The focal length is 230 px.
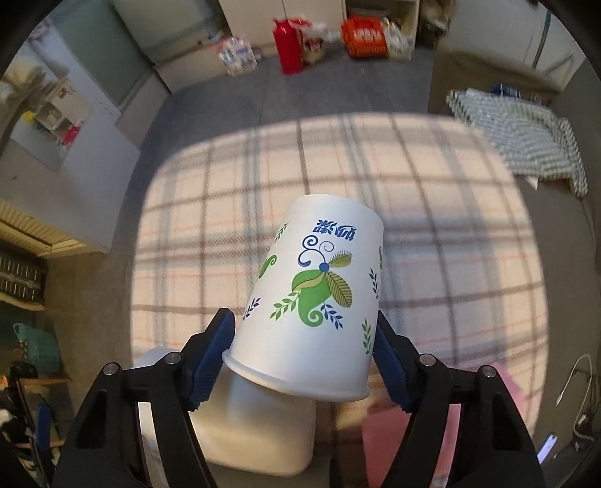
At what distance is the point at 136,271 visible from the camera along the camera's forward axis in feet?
0.611

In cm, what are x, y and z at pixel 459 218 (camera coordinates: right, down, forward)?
(13.0, -2.7, 15.5)

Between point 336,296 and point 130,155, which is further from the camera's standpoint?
point 130,155

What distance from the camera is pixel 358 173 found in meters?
0.179

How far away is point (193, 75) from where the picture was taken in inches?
42.75

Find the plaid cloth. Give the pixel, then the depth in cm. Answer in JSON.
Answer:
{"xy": [451, 233], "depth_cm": 15.4}

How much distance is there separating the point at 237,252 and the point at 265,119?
3.108 ft

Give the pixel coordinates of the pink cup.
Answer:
(394, 443)

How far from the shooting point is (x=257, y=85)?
1.011 m

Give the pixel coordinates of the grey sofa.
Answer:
(564,210)

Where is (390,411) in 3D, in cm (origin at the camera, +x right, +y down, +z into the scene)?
(5.2, 9.2, 10.4)

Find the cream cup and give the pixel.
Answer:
[255,428]

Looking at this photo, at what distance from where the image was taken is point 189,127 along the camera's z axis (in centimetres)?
99.2

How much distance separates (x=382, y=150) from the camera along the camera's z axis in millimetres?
182

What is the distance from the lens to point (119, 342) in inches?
28.06

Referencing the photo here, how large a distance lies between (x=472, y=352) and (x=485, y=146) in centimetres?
20.5

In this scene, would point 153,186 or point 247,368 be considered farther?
point 153,186

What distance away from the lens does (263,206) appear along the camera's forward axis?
0.183 m

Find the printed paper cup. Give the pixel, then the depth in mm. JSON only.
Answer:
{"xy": [312, 297], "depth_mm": 84}

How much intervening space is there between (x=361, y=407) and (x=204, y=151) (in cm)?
27.1

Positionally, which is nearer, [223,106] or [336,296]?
[336,296]

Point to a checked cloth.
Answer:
[526,128]

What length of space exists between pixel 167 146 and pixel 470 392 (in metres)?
1.337
